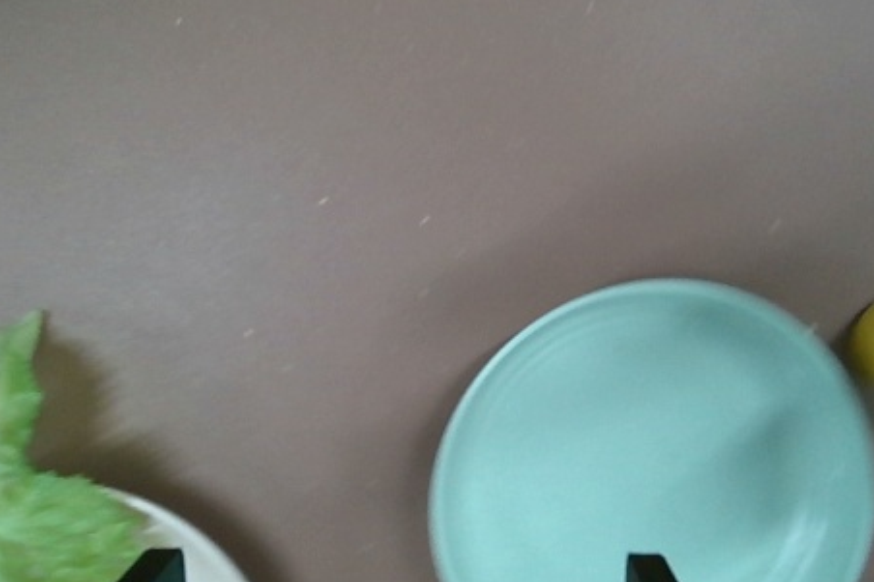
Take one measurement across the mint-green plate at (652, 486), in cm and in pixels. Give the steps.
Physical size ≈ 20.3 cm
Opposite edges: (435, 570), (864, 415)
Apparent size = √((864 − 435)² + (570 − 415)²) = 456 px
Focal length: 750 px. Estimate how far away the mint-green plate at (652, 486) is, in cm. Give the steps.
Depth = focal length × physical size / apparent size = 750 × 20.3 / 456 = 33.4 cm
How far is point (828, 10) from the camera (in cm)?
34.2
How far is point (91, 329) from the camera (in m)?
0.34
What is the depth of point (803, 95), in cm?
34.5
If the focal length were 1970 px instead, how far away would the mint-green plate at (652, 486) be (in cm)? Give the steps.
Depth = focal length × physical size / apparent size = 1970 × 20.3 / 456 = 87.7 cm
